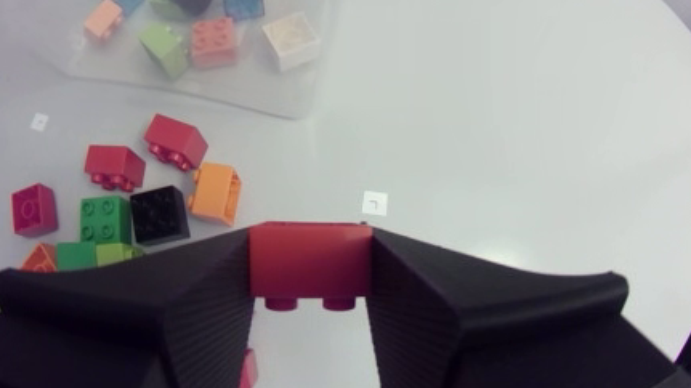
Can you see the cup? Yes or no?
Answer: no
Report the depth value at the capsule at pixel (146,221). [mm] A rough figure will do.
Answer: No capsule in view, so I can't say.
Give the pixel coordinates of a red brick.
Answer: (310,262)
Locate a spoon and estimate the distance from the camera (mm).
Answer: There isn't a spoon in this view.
